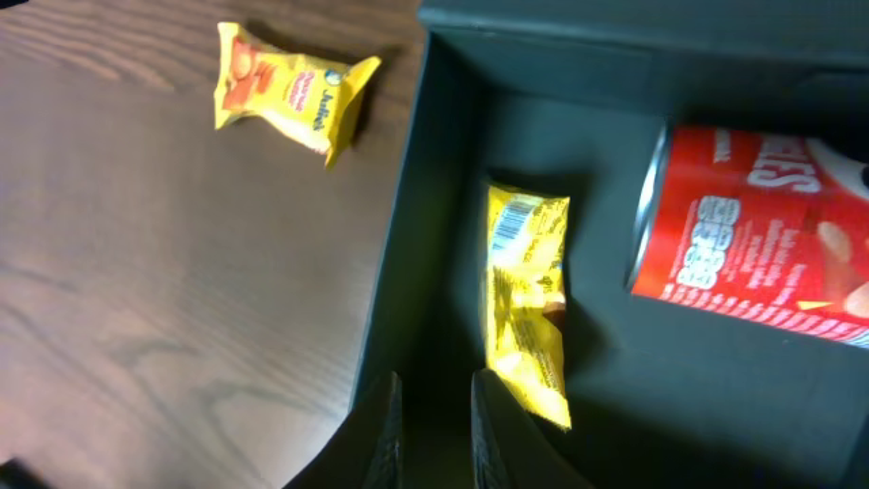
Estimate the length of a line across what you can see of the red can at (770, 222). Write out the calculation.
Actual span ~ 6.0 cm
Edge pixels: (748, 318), (790, 136)
Span in the image = sqrt((790 - 748)**2 + (318 - 136)**2) = 187 px
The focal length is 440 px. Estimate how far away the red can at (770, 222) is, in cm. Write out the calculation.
Depth = focal length * actual span / span in the image = 440 * 6.0 / 187 = 14.1 cm
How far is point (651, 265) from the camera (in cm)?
13.9
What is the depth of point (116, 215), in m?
0.349
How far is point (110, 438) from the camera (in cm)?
37.3
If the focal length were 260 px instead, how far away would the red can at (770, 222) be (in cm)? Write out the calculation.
Depth = focal length * actual span / span in the image = 260 * 6.0 / 187 = 8.3 cm
